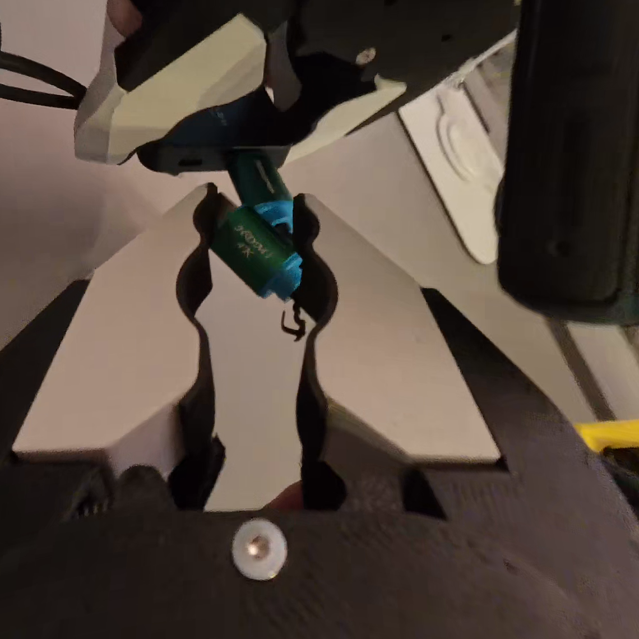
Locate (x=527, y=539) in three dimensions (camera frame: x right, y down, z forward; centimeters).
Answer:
(2.4, 2.5, 6.4)

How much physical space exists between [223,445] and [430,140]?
357mm

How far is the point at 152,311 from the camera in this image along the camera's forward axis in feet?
0.275

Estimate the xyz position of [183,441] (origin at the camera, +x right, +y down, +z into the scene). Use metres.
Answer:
(-0.022, 0.019, 0.074)

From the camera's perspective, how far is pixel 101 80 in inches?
4.72

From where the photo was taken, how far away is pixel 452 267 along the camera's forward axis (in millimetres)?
417

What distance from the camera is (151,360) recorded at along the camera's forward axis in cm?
7.6

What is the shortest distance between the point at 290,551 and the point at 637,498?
0.095 metres

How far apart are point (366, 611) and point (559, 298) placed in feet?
0.191

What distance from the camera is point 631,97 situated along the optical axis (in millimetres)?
72

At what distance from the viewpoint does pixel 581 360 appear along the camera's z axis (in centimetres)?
54.4

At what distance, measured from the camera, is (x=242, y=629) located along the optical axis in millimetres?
49

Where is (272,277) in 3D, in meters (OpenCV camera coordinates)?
(-0.016, -0.014, 0.140)

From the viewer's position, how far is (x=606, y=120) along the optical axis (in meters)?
0.074

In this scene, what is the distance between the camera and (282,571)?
0.177 feet
